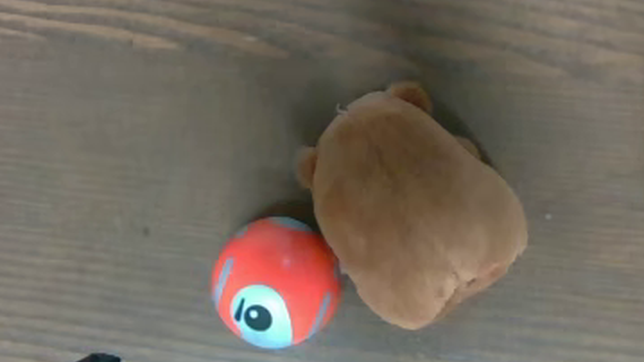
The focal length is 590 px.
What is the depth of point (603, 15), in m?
0.348
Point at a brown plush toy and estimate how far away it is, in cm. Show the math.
Position in the image: (420, 217)
Opposite edges: (336, 250), (478, 155)
Apparent span = sqrt((478 - 336)**2 + (250 - 155)**2) = 171 px
Real span ~ 7.2 cm
Distance = focal length * real span / apparent span = 590 * 7.2 / 171 = 24.8 cm
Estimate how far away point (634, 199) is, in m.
0.324
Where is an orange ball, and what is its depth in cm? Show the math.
Position in the image: (277, 291)
Opposite edges: (231, 239), (320, 328)
Apparent span = sqrt((320 - 231)**2 + (328 - 239)**2) = 126 px
Real span ~ 5.6 cm
Distance = focal length * real span / apparent span = 590 * 5.6 / 126 = 26.2 cm
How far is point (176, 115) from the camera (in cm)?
31.8
